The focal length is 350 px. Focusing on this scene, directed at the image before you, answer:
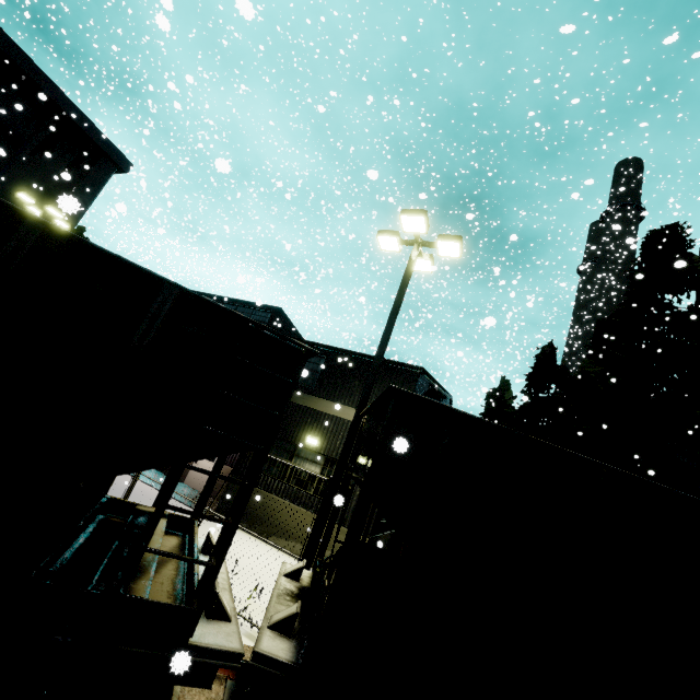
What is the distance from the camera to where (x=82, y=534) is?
4.28 m

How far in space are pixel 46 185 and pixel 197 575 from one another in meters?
24.2

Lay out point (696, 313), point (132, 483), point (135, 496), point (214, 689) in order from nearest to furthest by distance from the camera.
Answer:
point (214, 689), point (132, 483), point (135, 496), point (696, 313)

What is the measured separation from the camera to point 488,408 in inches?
1031

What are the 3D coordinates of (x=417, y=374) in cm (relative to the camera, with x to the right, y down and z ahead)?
(256, 94, 1334)

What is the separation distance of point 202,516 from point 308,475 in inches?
417

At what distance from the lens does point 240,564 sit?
970 centimetres

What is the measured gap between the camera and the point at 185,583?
404 centimetres

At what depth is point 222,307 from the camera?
3.50 metres

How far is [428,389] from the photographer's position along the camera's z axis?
52.1 feet

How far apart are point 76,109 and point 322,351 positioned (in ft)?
62.6

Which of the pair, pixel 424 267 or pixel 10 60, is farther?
pixel 10 60

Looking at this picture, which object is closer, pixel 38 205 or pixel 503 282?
pixel 503 282

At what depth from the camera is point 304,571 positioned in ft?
19.5

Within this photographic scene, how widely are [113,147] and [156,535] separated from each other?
2459 cm

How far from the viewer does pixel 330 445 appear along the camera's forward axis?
13.2 metres

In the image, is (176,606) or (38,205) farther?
(38,205)

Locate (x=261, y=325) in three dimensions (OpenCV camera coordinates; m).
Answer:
(-0.91, -0.26, 3.63)

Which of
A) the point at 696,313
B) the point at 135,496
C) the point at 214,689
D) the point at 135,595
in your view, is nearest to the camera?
the point at 135,595

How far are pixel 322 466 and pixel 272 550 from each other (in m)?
3.18

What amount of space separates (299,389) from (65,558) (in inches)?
433

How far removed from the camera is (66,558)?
3.63 m

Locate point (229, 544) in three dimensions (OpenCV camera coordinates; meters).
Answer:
(-1.13, 1.82, 3.28)
